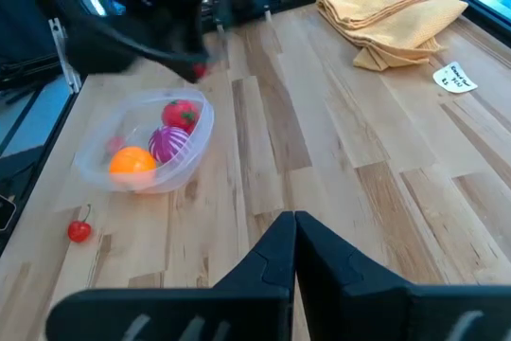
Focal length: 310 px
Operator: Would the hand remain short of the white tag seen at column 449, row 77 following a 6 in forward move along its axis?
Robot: yep
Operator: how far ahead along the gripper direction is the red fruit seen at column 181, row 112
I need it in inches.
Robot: Around 12.8 in forward.
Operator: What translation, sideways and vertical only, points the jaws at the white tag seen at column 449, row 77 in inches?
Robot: That's 9.5 in to the right and 1.1 in up.
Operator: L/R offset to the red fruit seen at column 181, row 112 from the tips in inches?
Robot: That's 5.1 in to the left.
